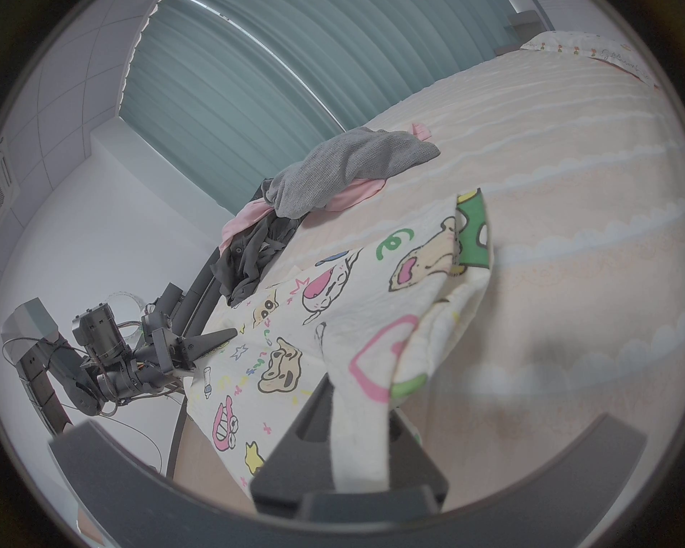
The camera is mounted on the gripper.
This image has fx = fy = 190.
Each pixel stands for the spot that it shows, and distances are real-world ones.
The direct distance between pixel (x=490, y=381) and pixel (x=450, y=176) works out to 19.9 centimetres.
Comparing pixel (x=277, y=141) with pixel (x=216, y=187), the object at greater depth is pixel (x=216, y=187).
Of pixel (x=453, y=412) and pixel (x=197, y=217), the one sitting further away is pixel (x=197, y=217).
